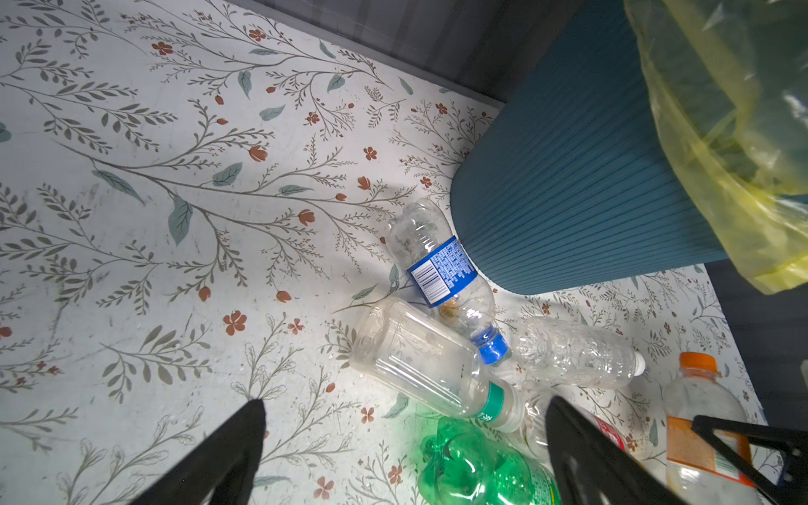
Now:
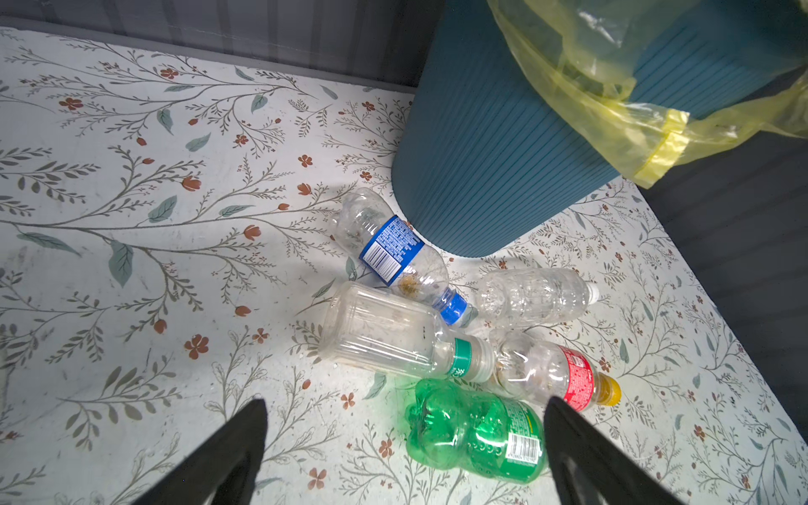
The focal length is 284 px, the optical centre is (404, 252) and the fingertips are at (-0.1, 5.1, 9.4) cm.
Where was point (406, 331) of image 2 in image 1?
[437, 356]
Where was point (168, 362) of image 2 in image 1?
[206, 333]
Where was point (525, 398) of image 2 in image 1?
[548, 463]
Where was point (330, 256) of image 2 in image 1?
[376, 259]
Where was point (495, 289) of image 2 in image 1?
[537, 337]
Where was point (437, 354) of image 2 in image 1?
[469, 395]
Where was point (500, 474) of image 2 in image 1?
out of view
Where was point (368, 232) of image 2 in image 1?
[424, 248]
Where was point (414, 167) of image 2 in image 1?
[481, 187]
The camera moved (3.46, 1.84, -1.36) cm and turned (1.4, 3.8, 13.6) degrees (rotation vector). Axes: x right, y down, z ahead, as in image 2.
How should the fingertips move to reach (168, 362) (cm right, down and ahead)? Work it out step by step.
Same point in image 1: (206, 333)
Lens distortion: small
Without the rotation = (206, 333) rotated by (-1.4, -3.8, -13.6) degrees = (202, 394)
Parallax in x = 202 - 168 = 34 px
Pixels from centre = 202 - 404 = -202 px
Depth = (focal length * move right - pixels from centre * move ahead) / parallax = (284 * 3.46 - (-202) * (-1.36)) / 34 = (982.64 - 274.72) / 34 = 707.92 / 34 = 20.8 cm
Right of the camera ≈ -17.3 cm
Down from the camera ≈ 7.6 cm
Offset = (right, down, depth) - fingertips = (-17.3, 7.6, 20.8) - (-0.1, 5.1, 9.4) = (-17.2, 2.5, 11.4) cm
Between the fingers? no
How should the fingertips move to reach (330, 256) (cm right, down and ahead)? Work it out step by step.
Same point in image 1: (376, 259)
Lens distortion: small
Without the rotation = (376, 259) rotated by (-1.4, -3.8, -13.6) degrees = (360, 275)
Parallax in x = 360 - 330 = 30 px
Pixels from centre = 360 - 404 = -44 px
Depth = (focal length * move right - pixels from centre * move ahead) / parallax = (284 * 3.46 - (-44) * (-1.36)) / 30 = (982.64 - 59.84) / 30 = 922.8 / 30 = 30.8 cm
Right of the camera = (x - centre x) * depth / focal length = (330 - 404) * 30.8 / 284 = -8.0 cm
Down from the camera = (y - centre y) * depth / focal length = (256 - 252) * 30.8 / 284 = 0.4 cm
Offset = (right, down, depth) - fingertips = (-8.0, 0.4, 30.8) - (-0.1, 5.1, 9.4) = (-7.9, -4.7, 21.4) cm
Between the fingers? no
